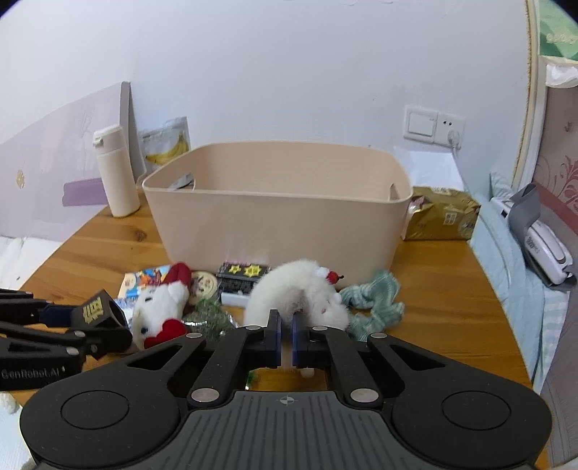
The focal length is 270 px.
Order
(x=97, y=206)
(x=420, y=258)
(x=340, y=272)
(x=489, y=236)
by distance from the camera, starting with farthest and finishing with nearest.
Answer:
(x=97, y=206), (x=489, y=236), (x=420, y=258), (x=340, y=272)

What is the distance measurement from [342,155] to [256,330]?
0.335 m

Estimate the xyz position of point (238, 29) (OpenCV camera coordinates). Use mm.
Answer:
(-119, -553, 484)

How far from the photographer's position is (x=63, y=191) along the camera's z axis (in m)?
0.712

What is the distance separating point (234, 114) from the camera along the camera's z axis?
0.626 m

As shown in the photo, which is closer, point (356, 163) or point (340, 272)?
point (340, 272)

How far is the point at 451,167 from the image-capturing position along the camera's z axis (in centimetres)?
38.1

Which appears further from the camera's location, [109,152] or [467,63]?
[467,63]

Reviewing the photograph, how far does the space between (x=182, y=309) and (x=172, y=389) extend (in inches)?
6.93

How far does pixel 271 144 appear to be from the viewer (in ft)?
1.257

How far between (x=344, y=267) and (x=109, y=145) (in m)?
0.432

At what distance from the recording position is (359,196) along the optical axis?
1.288ft

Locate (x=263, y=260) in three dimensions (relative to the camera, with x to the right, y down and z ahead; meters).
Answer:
(-0.023, 0.006, 0.268)

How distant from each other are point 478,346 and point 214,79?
29.76 inches

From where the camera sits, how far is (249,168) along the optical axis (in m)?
0.409

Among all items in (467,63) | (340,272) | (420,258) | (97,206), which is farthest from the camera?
(97,206)

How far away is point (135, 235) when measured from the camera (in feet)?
1.302

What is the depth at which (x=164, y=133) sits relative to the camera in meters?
0.480

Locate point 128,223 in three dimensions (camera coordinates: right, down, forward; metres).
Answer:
(-0.289, -0.057, 0.431)

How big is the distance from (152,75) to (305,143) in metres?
0.565

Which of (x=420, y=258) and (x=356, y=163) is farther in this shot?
(x=356, y=163)

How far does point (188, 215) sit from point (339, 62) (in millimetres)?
537

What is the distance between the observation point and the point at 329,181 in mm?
394
